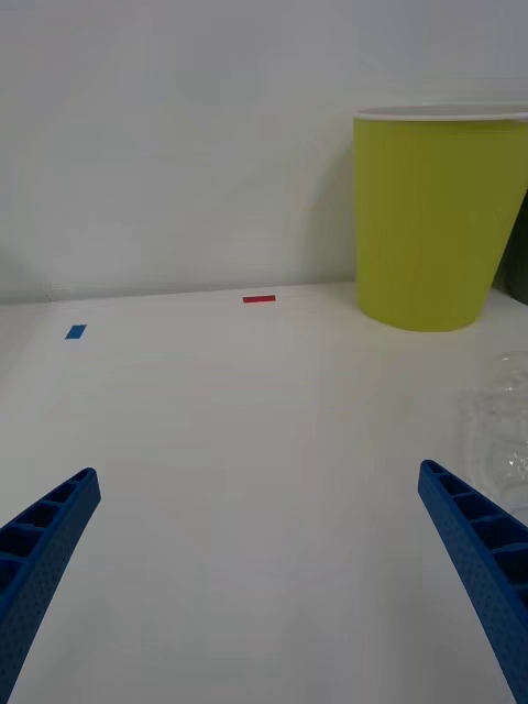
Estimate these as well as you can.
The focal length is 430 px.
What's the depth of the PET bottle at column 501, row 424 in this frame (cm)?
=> About 36.9 cm.
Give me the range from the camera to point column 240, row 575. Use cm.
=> About 26.8 cm.
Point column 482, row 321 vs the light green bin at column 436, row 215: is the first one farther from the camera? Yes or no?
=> Yes.
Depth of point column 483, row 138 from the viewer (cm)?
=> About 38.2 cm.
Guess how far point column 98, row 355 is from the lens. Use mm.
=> About 498 mm.
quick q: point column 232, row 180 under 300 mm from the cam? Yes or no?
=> No.
